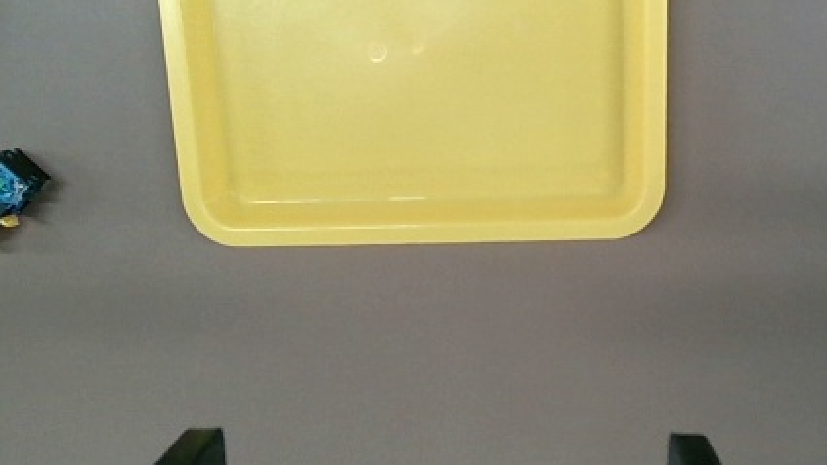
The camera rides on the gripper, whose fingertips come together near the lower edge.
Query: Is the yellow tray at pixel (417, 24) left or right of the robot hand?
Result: I'm going with left.
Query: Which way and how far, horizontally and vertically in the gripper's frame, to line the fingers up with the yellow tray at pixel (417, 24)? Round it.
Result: The gripper should go 0.05 m to the left and 0.12 m up.
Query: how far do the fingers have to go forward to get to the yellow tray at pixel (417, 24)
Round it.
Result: Estimated 0.38 m.
